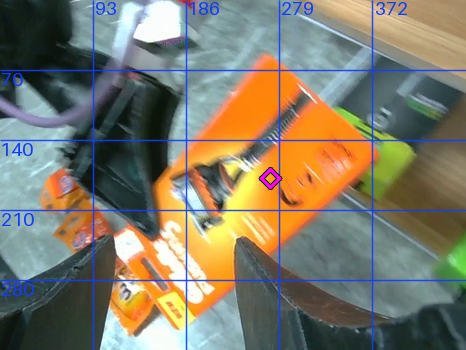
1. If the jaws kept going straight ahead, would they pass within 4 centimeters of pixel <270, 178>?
No
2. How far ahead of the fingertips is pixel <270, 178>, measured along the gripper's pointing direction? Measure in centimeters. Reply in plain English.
Estimated 8.9 centimeters.
